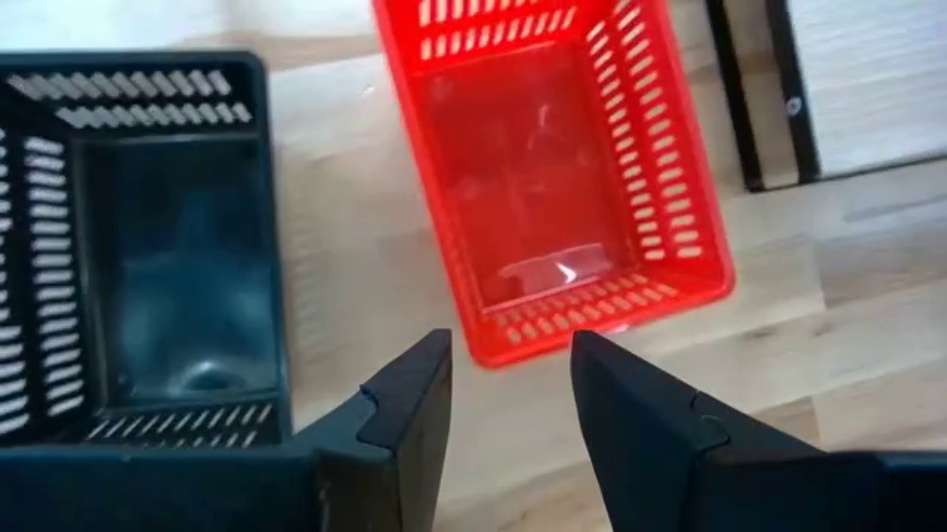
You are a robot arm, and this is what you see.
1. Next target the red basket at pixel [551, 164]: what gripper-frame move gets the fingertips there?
right by 2.7 cm, up by 2.3 cm and forward by 15.1 cm
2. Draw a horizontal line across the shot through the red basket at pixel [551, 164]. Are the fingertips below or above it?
below
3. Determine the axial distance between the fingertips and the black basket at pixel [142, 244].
11.5 cm
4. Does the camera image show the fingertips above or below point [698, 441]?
above
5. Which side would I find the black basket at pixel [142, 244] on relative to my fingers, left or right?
left
